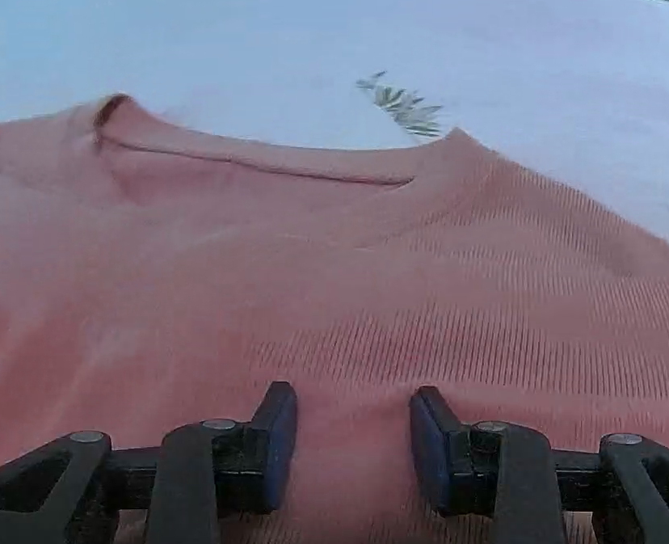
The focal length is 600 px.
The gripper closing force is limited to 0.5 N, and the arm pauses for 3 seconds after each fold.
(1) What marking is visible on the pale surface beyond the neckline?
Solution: A leafy sprig print
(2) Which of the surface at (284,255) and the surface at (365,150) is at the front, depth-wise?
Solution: the surface at (284,255)
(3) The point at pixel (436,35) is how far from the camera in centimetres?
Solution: roughly 32.3 centimeters
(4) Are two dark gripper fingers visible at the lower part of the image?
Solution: Yes, two are visible
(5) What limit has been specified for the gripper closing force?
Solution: 0.5 N
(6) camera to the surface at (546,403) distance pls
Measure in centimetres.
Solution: roughly 13.5 centimeters
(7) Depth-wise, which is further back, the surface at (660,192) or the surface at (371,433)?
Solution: the surface at (660,192)
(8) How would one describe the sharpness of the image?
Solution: Soft and slightly blurry
